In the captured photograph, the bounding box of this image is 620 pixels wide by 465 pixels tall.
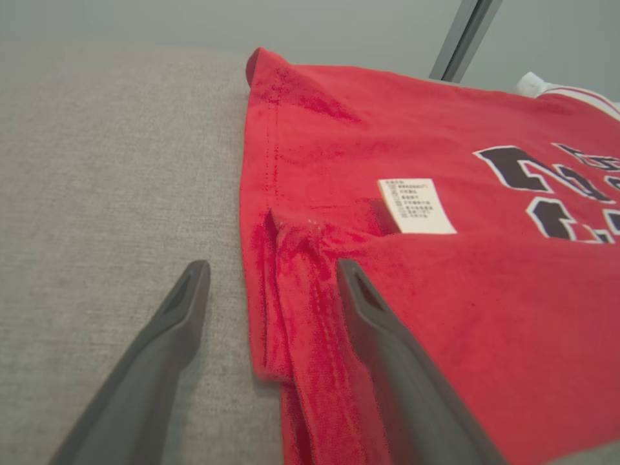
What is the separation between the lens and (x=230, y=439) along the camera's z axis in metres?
0.086

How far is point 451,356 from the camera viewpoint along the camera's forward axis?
10.7cm

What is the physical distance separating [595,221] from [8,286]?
272 millimetres

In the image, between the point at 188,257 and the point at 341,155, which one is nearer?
the point at 188,257

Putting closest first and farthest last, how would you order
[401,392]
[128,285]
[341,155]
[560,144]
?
[401,392], [128,285], [341,155], [560,144]

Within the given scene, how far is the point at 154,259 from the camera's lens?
0.388ft

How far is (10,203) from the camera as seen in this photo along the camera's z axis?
122mm

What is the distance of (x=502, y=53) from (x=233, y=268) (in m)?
0.749

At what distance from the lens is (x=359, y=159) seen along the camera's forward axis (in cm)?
18.0

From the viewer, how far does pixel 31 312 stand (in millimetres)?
95

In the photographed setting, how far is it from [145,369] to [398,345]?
0.184 feet

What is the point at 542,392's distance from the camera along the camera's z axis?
0.347ft

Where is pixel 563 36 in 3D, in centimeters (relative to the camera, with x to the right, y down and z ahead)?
(47.7, -37.0, 62.7)

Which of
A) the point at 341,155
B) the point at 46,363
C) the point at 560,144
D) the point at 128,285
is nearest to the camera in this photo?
the point at 46,363

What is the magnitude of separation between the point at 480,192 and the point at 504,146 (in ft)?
0.228

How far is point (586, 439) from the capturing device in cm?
10.0

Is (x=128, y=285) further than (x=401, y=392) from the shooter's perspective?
Yes

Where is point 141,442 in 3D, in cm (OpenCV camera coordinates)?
(-3.0, 3.8, 5.2)

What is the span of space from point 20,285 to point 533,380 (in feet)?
0.592

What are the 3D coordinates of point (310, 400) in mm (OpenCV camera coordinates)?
(0, 49, 90)

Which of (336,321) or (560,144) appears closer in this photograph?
(336,321)

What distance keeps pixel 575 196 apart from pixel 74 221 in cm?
25.9

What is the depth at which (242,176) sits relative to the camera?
0.149m
